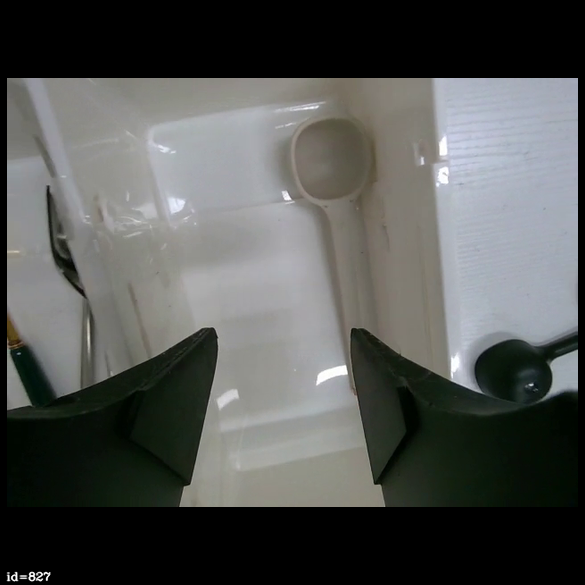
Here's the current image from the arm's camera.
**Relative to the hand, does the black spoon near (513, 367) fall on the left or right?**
right

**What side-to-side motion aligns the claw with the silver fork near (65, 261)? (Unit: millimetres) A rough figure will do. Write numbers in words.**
left: one hundred thirty-five millimetres

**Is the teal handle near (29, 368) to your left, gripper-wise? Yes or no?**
yes

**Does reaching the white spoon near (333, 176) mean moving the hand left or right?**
right

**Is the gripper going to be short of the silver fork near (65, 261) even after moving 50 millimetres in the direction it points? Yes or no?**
yes

